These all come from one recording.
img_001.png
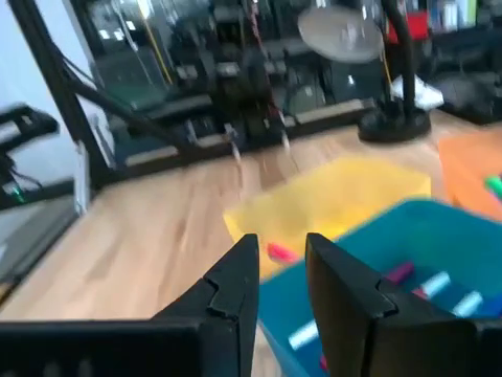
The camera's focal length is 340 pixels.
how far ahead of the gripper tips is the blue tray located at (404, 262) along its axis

17.6 cm

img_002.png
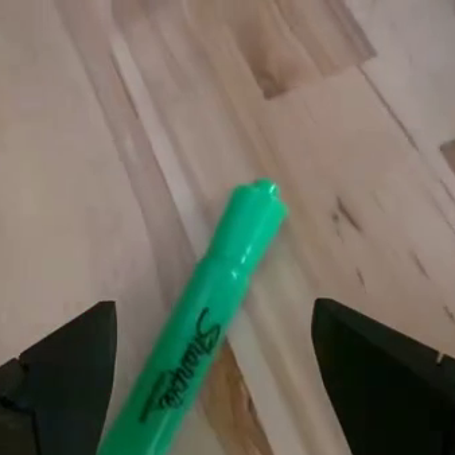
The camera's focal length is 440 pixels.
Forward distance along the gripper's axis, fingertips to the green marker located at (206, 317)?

1.0 cm

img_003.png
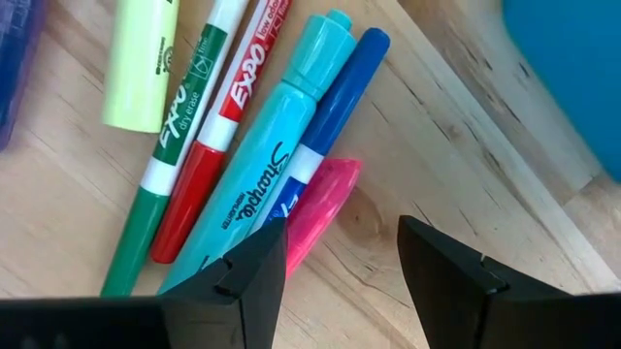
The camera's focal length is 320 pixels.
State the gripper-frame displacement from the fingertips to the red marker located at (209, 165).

Left: 4.6 cm, up: 2.1 cm, forward: 0.7 cm

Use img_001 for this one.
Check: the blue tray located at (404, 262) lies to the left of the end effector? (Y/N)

N

